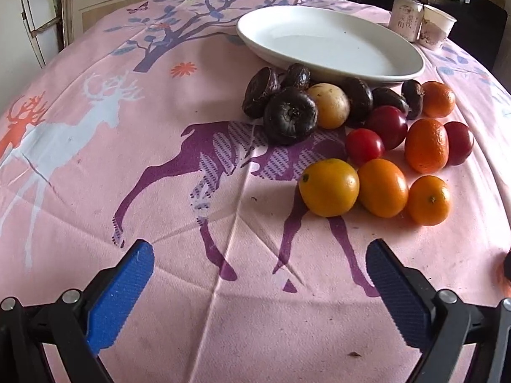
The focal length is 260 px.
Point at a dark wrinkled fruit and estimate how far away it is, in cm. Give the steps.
Pixel: (291, 114)
Edges: (268, 137), (310, 97)
Apparent size = √((310 − 268)² + (137 − 97)²) = 58 px
True size ≈ 4.5 cm
Depth = focal length × true size / apparent size = 260 × 4.5 / 58 = 20.2 cm
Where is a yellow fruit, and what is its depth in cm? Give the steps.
Pixel: (329, 184)
Edges: (317, 161), (343, 213)
Apparent size = √((343 − 317)² + (213 − 161)²) = 58 px
True size ≈ 3.5 cm
Depth = focal length × true size / apparent size = 260 × 3.5 / 58 = 15.7 cm
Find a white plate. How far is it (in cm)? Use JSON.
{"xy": [336, 44], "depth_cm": 34.0}
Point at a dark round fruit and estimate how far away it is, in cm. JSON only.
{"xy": [359, 95], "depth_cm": 20.6}
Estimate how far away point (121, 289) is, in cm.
7.8
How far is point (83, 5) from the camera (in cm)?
89.3
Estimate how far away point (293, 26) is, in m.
0.362
